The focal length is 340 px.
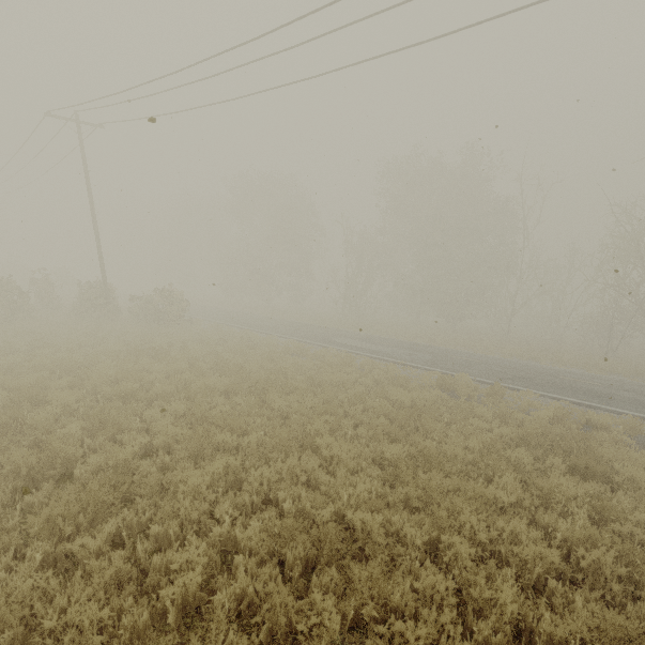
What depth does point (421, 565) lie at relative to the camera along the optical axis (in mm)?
4905

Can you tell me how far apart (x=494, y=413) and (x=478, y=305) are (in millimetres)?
26059

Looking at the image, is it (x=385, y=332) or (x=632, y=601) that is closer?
(x=632, y=601)

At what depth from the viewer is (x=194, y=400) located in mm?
9822

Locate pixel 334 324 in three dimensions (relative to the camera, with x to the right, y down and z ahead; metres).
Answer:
(1.07, 0.20, 31.39)

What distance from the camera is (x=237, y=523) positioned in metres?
4.83

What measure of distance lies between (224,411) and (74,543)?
4.44 metres

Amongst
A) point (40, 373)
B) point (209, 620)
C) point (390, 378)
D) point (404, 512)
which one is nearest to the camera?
point (209, 620)

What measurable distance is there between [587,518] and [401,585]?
3.66 metres

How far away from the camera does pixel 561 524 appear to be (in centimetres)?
516

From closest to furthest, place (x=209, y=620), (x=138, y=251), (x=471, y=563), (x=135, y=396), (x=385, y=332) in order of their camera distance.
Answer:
(x=209, y=620) → (x=471, y=563) → (x=135, y=396) → (x=385, y=332) → (x=138, y=251)

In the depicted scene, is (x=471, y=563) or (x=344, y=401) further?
(x=344, y=401)

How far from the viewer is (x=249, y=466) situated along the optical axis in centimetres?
666

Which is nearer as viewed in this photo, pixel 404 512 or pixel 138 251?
pixel 404 512

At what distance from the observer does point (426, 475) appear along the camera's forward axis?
20.4 ft

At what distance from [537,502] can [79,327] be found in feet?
73.8

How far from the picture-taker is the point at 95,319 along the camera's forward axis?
1985 centimetres

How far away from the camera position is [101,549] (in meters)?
4.35

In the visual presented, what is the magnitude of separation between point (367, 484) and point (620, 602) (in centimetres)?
350

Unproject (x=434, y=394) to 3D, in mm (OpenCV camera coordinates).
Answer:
(3821, 2442, 11686)

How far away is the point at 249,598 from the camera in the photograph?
3906 mm

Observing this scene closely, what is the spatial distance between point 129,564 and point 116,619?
2.63 feet
